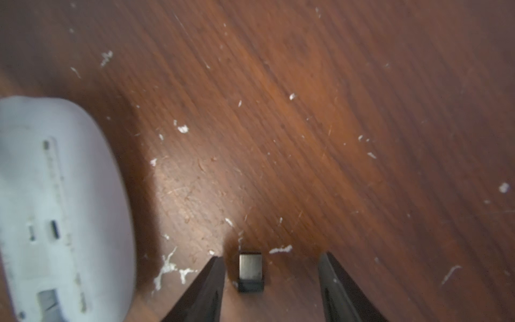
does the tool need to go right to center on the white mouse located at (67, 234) No
